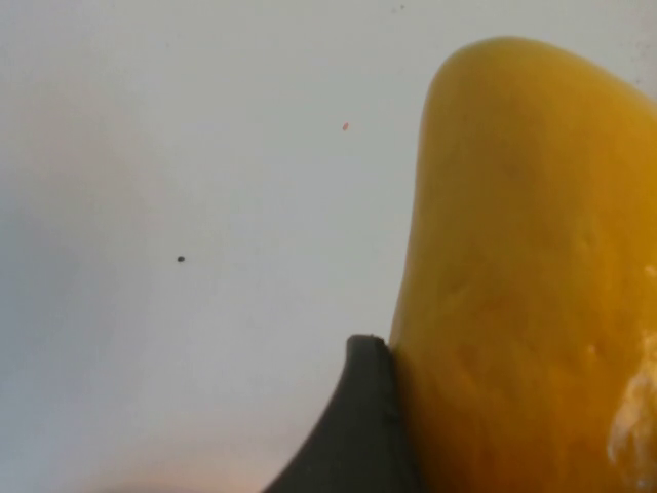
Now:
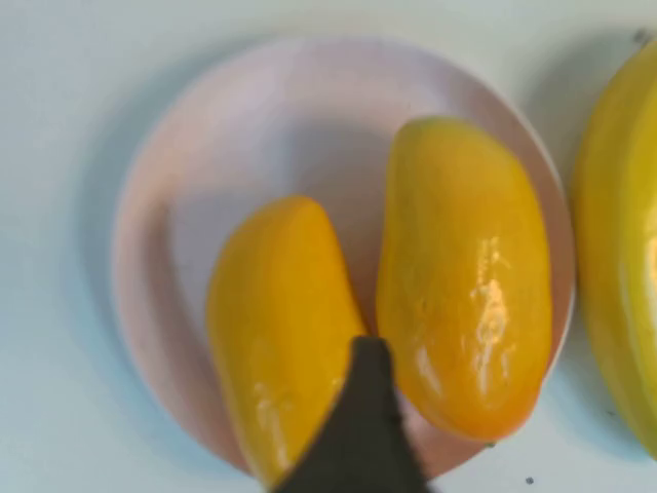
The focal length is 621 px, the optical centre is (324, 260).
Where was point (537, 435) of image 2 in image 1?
out of view
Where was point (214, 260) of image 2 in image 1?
out of view
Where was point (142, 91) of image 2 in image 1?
out of view
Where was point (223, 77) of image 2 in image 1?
out of view
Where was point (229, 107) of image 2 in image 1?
out of view
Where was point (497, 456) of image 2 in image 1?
out of view
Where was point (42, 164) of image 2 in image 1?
out of view
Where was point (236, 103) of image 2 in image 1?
out of view
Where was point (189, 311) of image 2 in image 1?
out of view
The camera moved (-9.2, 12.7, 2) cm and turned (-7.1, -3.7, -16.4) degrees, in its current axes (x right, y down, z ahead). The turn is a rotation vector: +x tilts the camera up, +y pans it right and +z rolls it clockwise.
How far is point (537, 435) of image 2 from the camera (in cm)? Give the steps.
In image 1: out of view, so can't triangulate
Estimated depth ~ 27.9 cm
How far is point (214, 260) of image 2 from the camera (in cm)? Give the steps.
In image 1: out of view, so can't triangulate
Estimated depth ~ 27.2 cm
